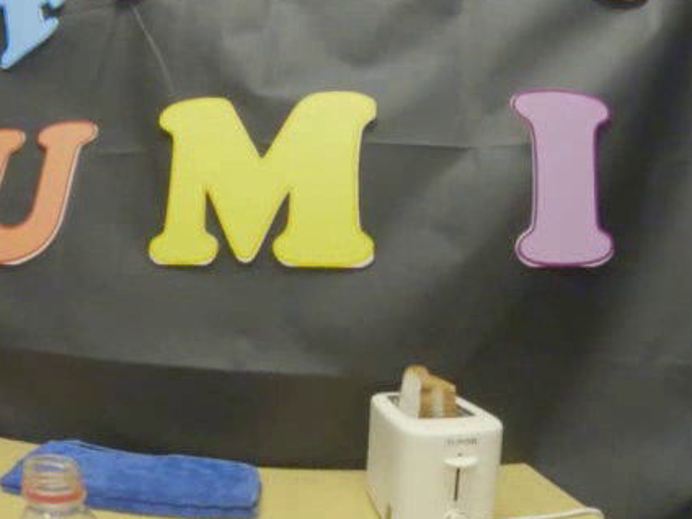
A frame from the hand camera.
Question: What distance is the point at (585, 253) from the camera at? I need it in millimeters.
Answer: 645

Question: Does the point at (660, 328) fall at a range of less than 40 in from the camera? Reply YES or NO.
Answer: YES

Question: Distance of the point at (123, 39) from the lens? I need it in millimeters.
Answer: 834

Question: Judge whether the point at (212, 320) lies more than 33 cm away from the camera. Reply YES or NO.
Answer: YES

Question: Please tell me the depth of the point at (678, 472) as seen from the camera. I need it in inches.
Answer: 23.2

